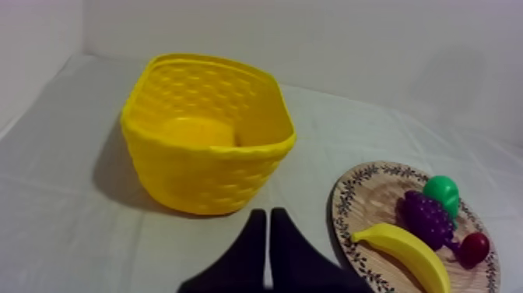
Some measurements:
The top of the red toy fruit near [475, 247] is five centimetres above the table.
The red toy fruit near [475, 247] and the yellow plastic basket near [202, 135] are forty-six centimetres apart.
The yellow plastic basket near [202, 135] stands eleven centimetres high.
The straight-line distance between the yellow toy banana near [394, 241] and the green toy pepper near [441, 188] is fifteen centimetres.
